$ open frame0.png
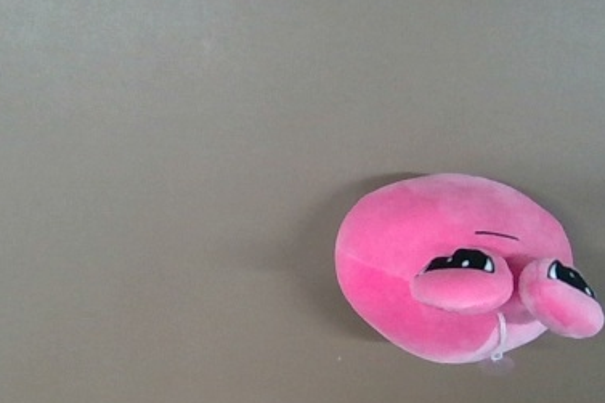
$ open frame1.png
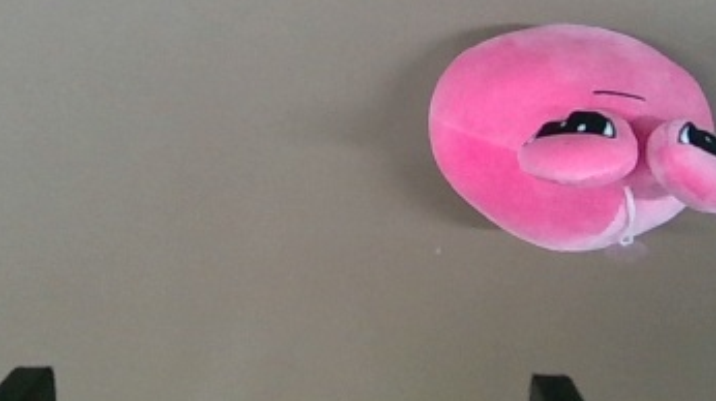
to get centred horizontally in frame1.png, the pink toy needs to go left.
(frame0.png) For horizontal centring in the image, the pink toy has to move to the left.
